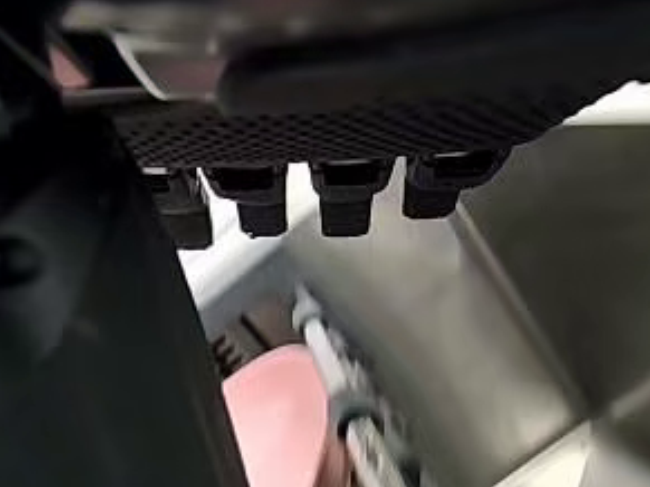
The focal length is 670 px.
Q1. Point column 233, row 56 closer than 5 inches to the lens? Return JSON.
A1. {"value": true}

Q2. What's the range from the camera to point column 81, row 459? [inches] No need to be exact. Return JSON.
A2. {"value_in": 2}

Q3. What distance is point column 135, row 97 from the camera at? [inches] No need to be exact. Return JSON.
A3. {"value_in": 3}

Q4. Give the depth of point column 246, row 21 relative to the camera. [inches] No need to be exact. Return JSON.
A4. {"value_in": 2}

